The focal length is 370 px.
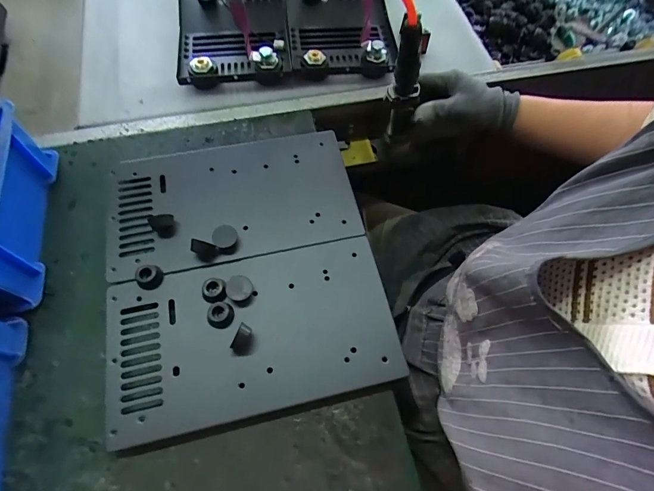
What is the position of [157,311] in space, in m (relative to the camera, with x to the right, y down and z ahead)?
(-0.164, 0.064, 0.362)

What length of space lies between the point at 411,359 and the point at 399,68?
0.328m

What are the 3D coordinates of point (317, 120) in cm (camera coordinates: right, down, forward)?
(-1.3, -17.0, 51.0)

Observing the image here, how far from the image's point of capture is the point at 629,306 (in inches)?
8.20

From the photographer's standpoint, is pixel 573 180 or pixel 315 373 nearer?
pixel 573 180

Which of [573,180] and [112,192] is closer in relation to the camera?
[573,180]

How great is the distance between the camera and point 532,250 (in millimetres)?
281

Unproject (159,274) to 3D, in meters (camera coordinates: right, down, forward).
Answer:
(-0.167, 0.030, 0.374)

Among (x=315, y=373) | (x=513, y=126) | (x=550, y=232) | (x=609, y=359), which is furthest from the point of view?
(x=513, y=126)

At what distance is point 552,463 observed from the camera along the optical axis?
0.198 m

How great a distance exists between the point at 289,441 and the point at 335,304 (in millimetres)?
129

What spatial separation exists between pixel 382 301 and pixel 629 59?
58.8 cm

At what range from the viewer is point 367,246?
15.75 inches

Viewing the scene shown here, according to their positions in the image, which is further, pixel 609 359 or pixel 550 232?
pixel 550 232

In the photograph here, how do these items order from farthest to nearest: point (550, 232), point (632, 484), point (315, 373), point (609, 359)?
point (315, 373)
point (550, 232)
point (609, 359)
point (632, 484)

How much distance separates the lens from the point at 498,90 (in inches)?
18.43

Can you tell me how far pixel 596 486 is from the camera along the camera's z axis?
0.569 feet

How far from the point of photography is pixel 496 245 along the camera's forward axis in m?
0.324

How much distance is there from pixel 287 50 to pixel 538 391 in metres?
0.493

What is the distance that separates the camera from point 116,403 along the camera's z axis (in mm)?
325

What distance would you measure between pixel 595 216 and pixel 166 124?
467 mm

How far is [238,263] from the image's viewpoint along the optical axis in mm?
386

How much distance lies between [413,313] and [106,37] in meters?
0.587
